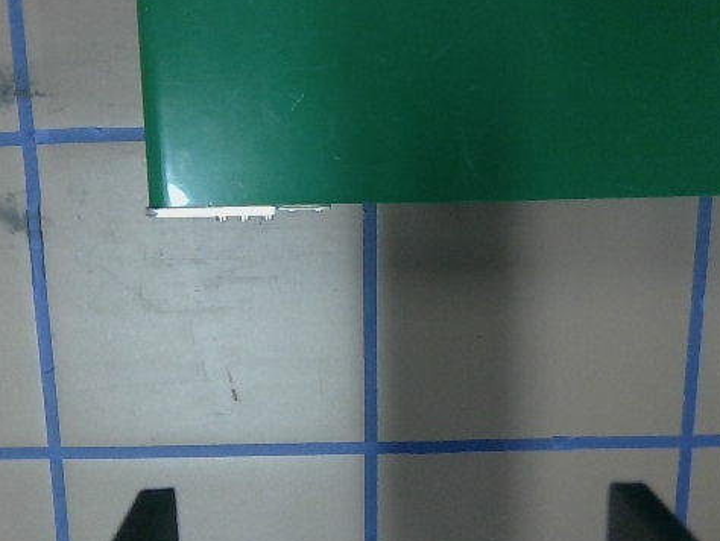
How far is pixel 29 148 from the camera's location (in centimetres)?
48.7

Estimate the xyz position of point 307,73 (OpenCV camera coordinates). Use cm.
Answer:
(-3.2, -11.9, 41.9)

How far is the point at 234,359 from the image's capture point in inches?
20.67

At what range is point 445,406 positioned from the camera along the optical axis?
539 mm

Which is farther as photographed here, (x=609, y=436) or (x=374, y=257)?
(x=609, y=436)

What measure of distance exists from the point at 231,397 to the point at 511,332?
0.215 metres

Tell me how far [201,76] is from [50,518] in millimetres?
366

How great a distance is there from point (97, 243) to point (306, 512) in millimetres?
259

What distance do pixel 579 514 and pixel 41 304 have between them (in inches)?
17.32

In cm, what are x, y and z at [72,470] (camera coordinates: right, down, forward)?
(-22.1, 15.3, 53.8)

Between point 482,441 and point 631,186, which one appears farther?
point 482,441

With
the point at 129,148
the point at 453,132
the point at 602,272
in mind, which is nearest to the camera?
the point at 453,132

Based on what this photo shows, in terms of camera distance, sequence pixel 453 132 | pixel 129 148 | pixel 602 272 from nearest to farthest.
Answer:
pixel 453 132
pixel 129 148
pixel 602 272

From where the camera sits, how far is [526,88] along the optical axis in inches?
16.72

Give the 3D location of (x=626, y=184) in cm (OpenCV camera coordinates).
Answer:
(16.4, -5.3, 43.5)

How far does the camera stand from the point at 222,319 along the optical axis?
1.701ft

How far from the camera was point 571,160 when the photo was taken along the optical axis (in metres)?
0.432

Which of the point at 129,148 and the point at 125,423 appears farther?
the point at 125,423

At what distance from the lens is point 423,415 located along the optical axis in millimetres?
539

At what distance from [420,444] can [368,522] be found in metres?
0.075

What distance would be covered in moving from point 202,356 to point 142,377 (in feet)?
0.160

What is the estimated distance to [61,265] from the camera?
0.506 m

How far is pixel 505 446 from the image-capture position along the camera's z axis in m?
0.547
